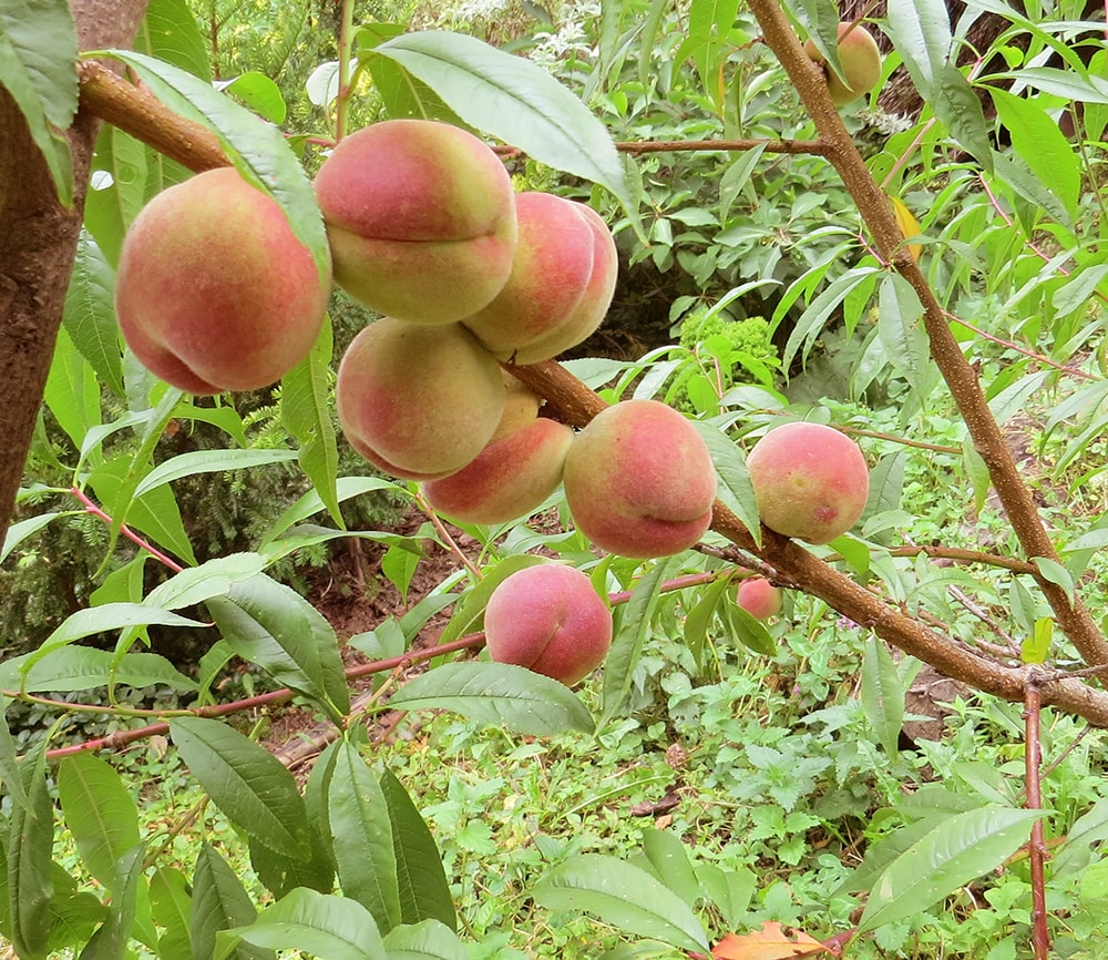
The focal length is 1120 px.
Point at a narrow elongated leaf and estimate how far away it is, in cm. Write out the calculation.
Location: (512, 102)
Endpoints: (401, 36), (629, 197)
Size in the image = √((629 - 401)² + (197 - 36)²) = 279 px
Physical size ≈ 8.2 cm
Depth = focal length × physical size / size in the image = 1120 × 8.2 / 279 = 32.9 cm
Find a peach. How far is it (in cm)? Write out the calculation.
Location: (217, 287)
Endpoints: (175, 185), (257, 387)
Size in the image = √((257 - 175)² + (387 - 185)²) = 218 px
Physical size ≈ 6.4 cm
Depth = focal length × physical size / size in the image = 1120 × 6.4 / 218 = 32.9 cm
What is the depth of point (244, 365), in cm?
34.2
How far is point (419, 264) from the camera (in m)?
0.342
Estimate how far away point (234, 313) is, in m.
0.327
